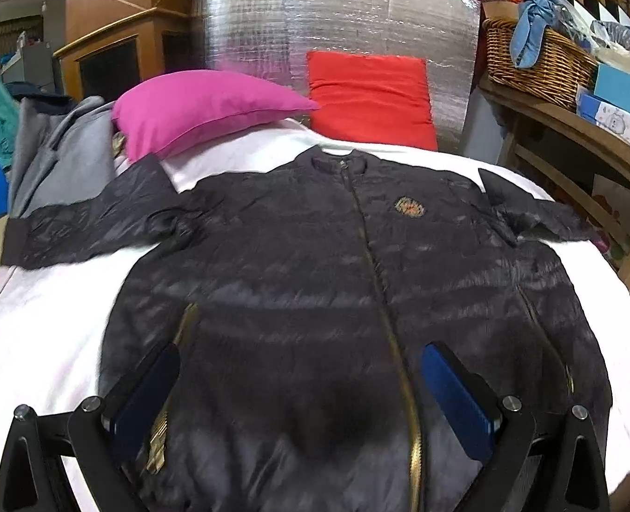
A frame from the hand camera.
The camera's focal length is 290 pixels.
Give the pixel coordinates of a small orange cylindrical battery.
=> Not in the image.
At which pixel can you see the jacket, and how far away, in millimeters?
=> (345, 294), 257 mm
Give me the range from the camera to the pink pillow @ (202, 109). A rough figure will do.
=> About 421 mm.
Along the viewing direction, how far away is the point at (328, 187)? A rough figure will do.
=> About 434 mm.
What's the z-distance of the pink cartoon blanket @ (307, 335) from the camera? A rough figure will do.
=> Not in the image.
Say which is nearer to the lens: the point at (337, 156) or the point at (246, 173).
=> The point at (246, 173).
